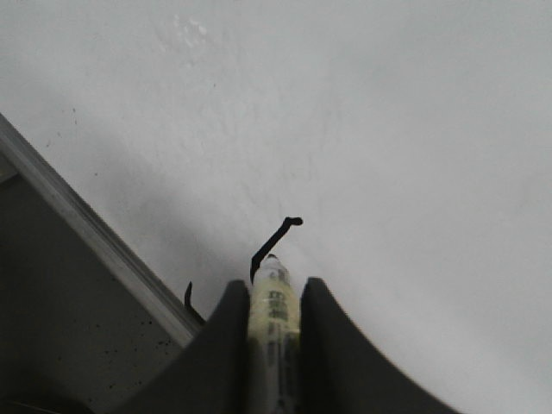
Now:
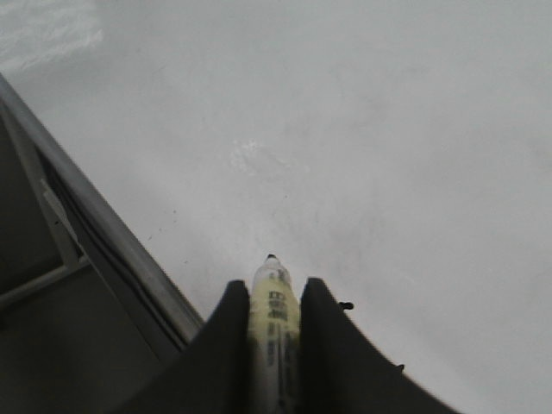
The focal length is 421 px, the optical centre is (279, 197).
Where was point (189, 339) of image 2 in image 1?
[109, 266]
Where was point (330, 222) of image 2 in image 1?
[273, 118]
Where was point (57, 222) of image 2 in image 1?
out of view
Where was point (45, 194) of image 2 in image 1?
out of view
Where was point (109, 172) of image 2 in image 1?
out of view
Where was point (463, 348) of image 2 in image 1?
[434, 268]
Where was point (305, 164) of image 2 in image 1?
[238, 38]
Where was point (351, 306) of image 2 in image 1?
[300, 220]
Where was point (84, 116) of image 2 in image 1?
out of view
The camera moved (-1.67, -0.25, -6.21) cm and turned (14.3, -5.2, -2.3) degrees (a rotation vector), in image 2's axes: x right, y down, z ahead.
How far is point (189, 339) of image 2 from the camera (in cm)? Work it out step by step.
Same point in image 1: (109, 266)
Lens distortion: small
With the camera's turn undone = (109, 266) rotated by (-14.3, 5.2, 2.3) degrees = (137, 370)
Parallax in x = 137 - 189 = -52 px
Pixels from centre = 137 - 279 = -142 px
Depth = (focal length × move right - pixels from centre × move ahead) / parallax = (421 × (-1.67) - (-142) × (-6.21)) / (-52) = (-703.07 - 881.82) / (-52) = -1584.89 / (-52) = 30.5 cm
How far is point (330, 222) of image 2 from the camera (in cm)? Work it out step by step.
Same point in image 1: (273, 118)
Lens distortion: small
With the camera's turn undone = (273, 118) rotated by (-14.3, 5.2, 2.3) degrees = (312, 225)
Parallax in x = 312 - 330 = -18 px
Pixels from centre = 312 - 279 = 33 px
Depth = (focal length × move right - pixels from centre × move ahead) / parallax = (421 × (-1.67) - 33 × (-6.21)) / (-18) = (-703.07 - (-204.93)) / (-18) = -498.14 / (-18) = 27.7 cm
